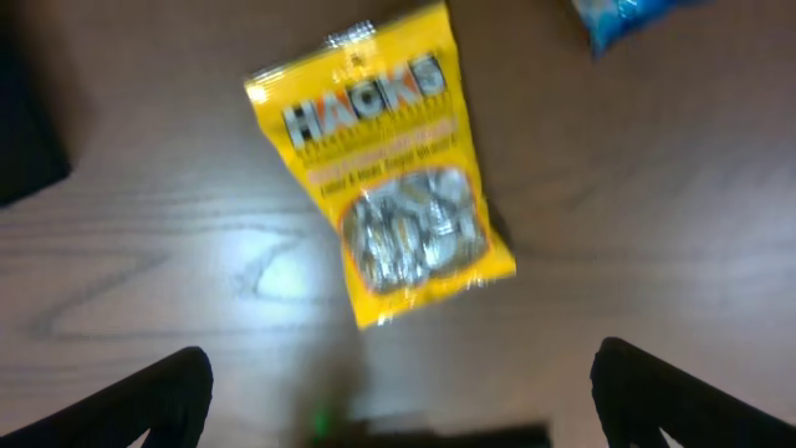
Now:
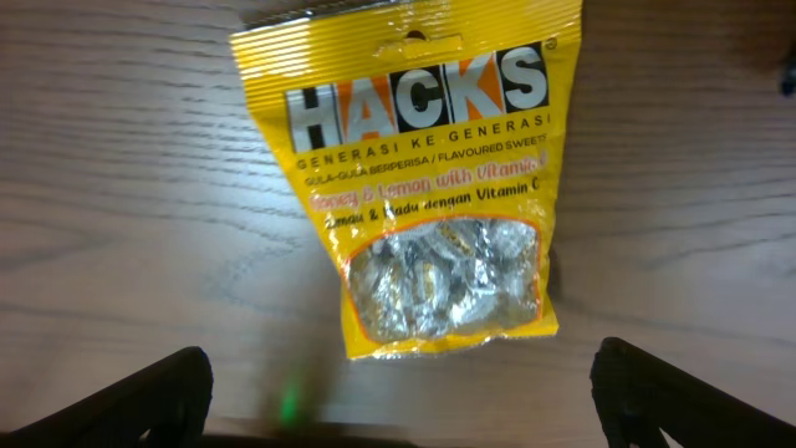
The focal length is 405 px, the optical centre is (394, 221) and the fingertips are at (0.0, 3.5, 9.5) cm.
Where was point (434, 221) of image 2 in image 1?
[394, 178]
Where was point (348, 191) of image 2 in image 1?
[332, 166]
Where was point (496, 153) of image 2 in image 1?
[423, 123]
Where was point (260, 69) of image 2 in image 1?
[264, 97]
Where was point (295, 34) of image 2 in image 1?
[282, 72]
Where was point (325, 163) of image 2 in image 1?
[314, 150]
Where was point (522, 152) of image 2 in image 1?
[439, 119]
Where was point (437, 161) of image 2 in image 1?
[386, 135]
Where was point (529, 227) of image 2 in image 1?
[460, 173]
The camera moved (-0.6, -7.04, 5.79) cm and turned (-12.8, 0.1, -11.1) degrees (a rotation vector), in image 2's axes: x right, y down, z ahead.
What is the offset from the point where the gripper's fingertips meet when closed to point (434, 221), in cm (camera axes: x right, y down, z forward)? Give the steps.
In image 1: (394, 178)
Lens distortion: small
Corrected for the turn = (394, 178) rotated by (12.8, -0.1, 11.1) degrees = (411, 84)
Parallax in y = 84 − 221 = -137 px
Pixels from centre = 84 − 221 = -137 px
Depth = (focal length × move down − pixels from centre × move ahead) ÷ parallax = (405 × (-7.04) − (-137) × 5.79) ÷ (-137) = (-2851.2 − (-793.23)) ÷ (-137) = -2057.97 ÷ (-137) = 15.0 cm
Right of the camera = (x − centre x) × depth ÷ focal length = (434 − 394) × 15.0 ÷ 405 = 1.5 cm
Down from the camera = (y − centre y) × depth ÷ focal length = (221 − 221) × 15.0 ÷ 405 = 0.0 cm
Offset = (right, down, depth) − fingertips = (1.5, 0.0, 15.0) − (0.0, 3.5, 9.5) = (1.5, -3.5, 5.5) cm
Is that point where the fingertips would close? no
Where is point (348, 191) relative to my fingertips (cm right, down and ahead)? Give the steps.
In image 1: (332, 166)
Lens distortion: small
Corrected for the turn = (332, 166) rotated by (12.8, -0.1, 11.1) degrees = (349, 58)
Parallax in y = 58 − 191 = -133 px
Pixels from centre = 58 − 221 = -163 px
Depth = (focal length × move down − pixels from centre × move ahead) ÷ parallax = (405 × (-7.04) − (-163) × 5.79) ÷ (-133) = (-2851.2 − (-943.77)) ÷ (-133) = -1907.43 ÷ (-133) = 14.3 cm
Right of the camera = (x − centre x) × depth ÷ focal length = (348 − 394) × 14.3 ÷ 405 = -1.6 cm
Down from the camera = (y − centre y) × depth ÷ focal length = (191 − 221) × 14.3 ÷ 405 = -1.1 cm
Offset = (right, down, depth) − fingertips = (-1.6, -1.1, 14.3) − (0.0, 3.5, 9.5) = (-1.6, -4.6, 4.8) cm
Is that point where the fingertips would close? no
